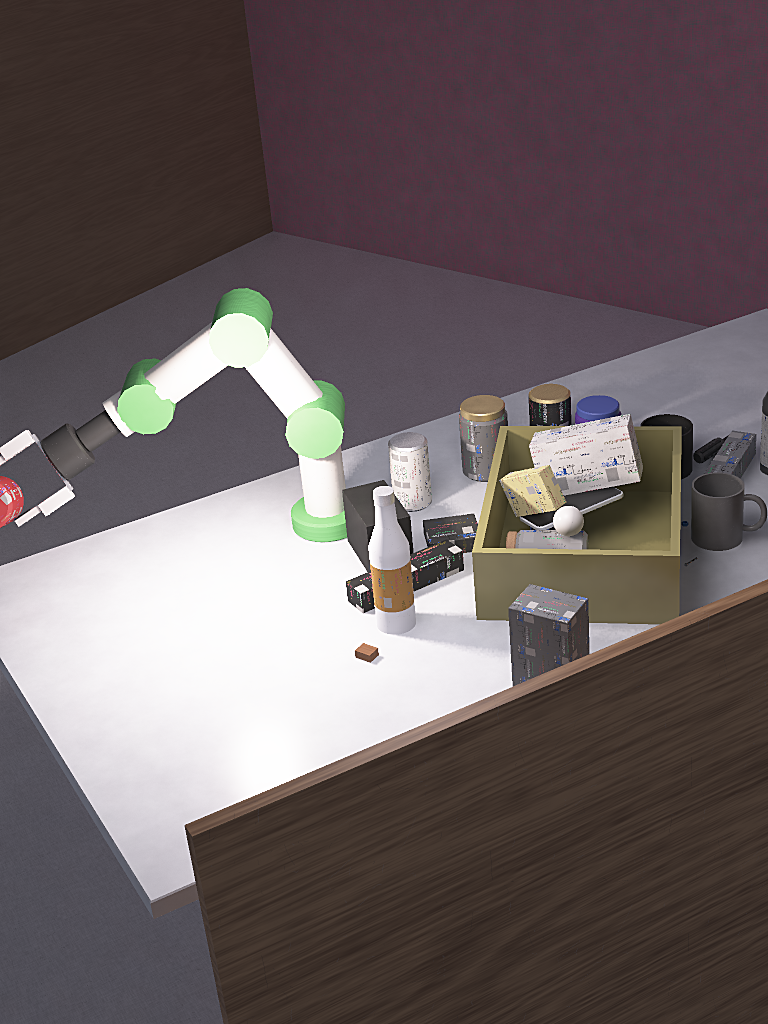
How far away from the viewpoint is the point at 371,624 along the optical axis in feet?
7.78

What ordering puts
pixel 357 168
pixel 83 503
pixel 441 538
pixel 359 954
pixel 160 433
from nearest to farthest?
pixel 359 954
pixel 441 538
pixel 83 503
pixel 160 433
pixel 357 168

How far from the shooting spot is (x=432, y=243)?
607.3 cm

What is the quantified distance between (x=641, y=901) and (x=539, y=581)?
0.54 m

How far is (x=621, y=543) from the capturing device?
2504 mm

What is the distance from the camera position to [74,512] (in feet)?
15.32

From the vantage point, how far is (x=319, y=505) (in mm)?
2581

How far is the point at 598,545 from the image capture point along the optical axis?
98.61 inches

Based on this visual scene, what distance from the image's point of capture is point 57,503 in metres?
2.61

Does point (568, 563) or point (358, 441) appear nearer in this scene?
point (568, 563)

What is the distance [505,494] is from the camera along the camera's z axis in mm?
2605

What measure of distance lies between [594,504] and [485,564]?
26.2 centimetres

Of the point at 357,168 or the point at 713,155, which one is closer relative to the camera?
the point at 713,155

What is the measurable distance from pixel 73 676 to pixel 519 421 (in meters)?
1.01

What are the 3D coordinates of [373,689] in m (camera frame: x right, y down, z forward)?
(-0.015, 0.253, 2.231)

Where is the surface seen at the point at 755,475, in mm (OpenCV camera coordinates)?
(631, -62, 2659)

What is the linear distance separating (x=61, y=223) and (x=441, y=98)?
1.47 meters
